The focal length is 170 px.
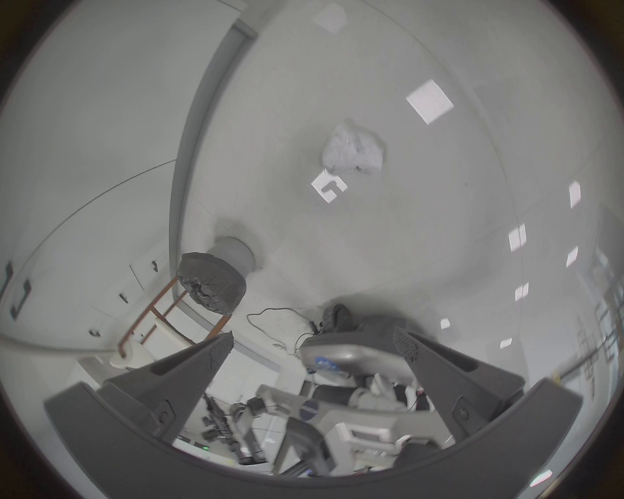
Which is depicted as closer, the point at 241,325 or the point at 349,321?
the point at 349,321

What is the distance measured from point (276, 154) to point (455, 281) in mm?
667

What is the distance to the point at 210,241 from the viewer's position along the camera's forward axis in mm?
722

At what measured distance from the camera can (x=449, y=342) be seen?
65.5cm

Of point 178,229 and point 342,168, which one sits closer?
point 342,168

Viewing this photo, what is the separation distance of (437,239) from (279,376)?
100.57 inches

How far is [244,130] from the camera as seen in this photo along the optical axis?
1.225 ft

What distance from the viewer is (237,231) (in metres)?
0.62

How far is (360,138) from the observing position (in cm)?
28.6

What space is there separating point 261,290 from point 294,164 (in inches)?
25.19

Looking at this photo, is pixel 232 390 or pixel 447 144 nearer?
pixel 447 144

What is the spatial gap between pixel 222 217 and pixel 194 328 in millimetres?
1822

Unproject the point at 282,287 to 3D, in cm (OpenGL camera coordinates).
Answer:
(-12.6, -16.9, -74.8)

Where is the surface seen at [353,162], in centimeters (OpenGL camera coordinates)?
(8.3, 17.0, -29.8)

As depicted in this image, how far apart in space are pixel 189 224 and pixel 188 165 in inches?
12.53

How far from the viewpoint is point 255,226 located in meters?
0.57

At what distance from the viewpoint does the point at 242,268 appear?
594mm

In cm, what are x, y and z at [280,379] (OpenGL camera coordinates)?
(-42.4, -183.6, -199.5)

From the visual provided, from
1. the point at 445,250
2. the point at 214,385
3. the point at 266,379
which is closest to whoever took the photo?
the point at 445,250

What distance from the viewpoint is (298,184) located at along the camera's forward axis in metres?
0.43

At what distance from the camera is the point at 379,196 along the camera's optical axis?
1.244ft

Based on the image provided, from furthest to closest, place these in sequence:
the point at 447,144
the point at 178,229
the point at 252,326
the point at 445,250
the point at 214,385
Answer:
the point at 214,385 → the point at 252,326 → the point at 178,229 → the point at 445,250 → the point at 447,144

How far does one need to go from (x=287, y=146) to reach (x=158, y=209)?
1.546 ft
